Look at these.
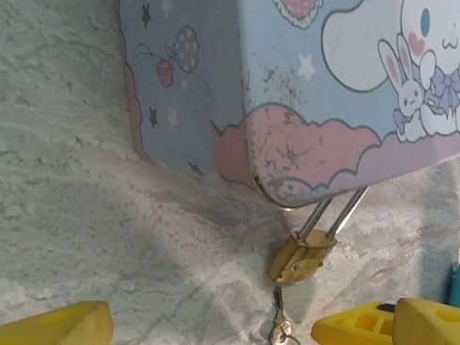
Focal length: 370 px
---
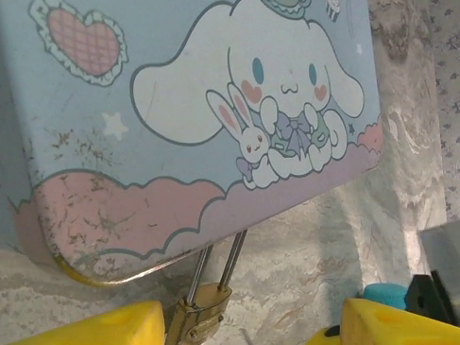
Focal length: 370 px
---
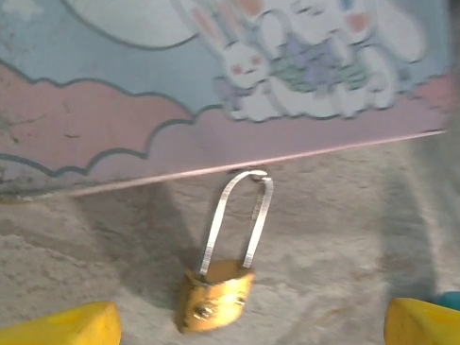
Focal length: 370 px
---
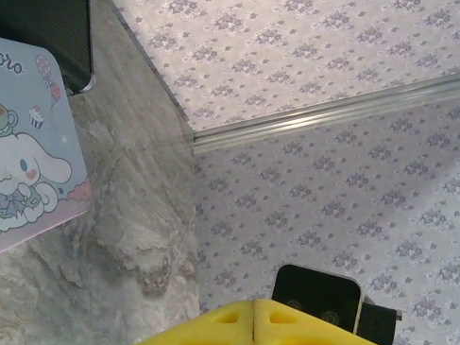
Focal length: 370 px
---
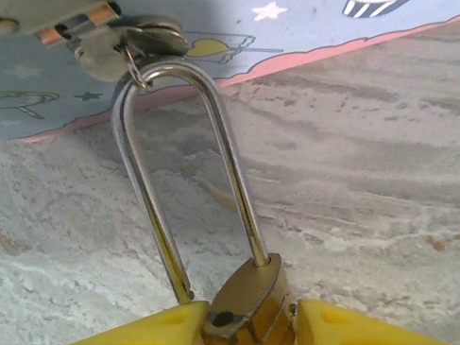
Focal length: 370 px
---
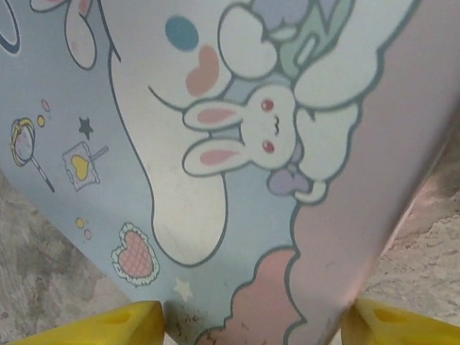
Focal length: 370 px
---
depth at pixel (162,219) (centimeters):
8.5
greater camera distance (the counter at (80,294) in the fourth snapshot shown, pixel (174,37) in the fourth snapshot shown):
pixel (174,37) in the fourth snapshot shown
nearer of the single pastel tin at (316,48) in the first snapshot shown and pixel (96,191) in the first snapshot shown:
single pastel tin at (316,48) in the first snapshot shown
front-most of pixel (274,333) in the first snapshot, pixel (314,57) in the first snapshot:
pixel (314,57) in the first snapshot
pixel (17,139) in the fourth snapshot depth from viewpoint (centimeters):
24.4
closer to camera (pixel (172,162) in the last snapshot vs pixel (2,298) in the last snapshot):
pixel (172,162) in the last snapshot
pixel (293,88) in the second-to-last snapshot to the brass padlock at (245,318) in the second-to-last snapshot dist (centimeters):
6.3
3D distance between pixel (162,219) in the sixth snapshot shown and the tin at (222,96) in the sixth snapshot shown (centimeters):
3.4
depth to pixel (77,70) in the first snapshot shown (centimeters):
12.6
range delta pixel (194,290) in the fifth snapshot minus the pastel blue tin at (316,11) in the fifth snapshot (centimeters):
4.4
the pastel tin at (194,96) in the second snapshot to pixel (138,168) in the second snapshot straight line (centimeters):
2.6
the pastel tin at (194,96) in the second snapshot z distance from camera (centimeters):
9.6
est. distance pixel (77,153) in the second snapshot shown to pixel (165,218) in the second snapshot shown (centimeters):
2.5
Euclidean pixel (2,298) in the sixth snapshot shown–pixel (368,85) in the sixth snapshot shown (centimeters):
53.1
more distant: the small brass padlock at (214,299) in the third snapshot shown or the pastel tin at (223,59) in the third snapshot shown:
small brass padlock
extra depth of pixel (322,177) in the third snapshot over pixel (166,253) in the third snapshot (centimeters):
5.6
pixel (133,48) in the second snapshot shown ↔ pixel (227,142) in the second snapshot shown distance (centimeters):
3.5
